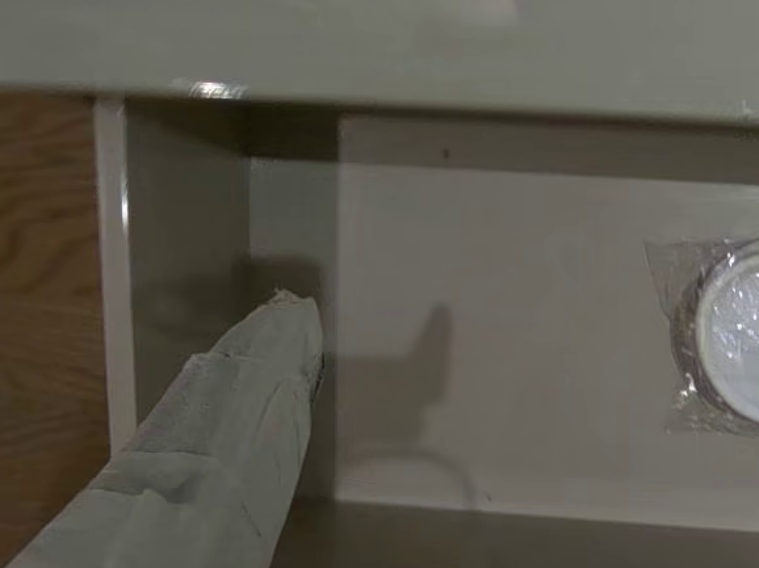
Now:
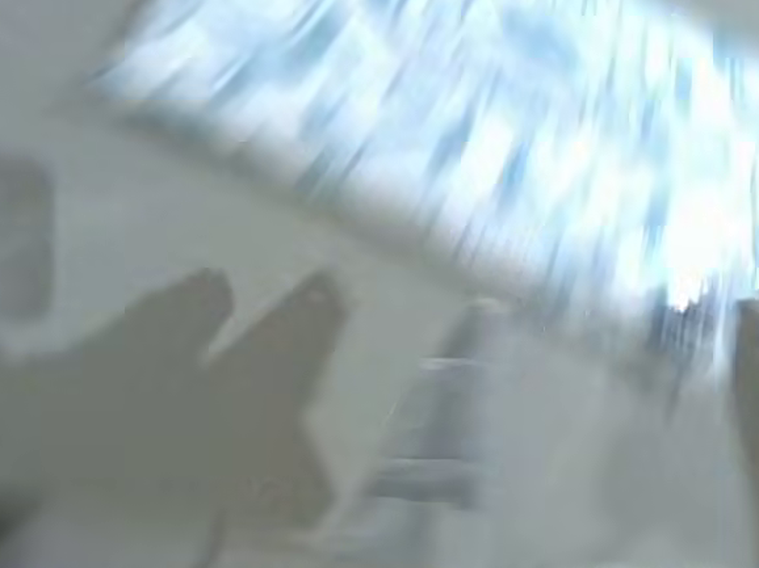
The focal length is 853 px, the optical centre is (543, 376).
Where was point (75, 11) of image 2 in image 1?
out of view
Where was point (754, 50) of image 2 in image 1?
out of view
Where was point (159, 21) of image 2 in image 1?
out of view
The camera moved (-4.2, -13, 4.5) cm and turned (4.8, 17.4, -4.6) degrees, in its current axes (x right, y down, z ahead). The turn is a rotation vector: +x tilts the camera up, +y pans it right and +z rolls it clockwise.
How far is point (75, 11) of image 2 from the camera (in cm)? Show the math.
Same point in image 1: out of view, so can't triangulate
Depth: about 32.6 cm
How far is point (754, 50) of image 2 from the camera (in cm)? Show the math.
Same point in image 1: out of view, so can't triangulate
Depth: about 40.0 cm
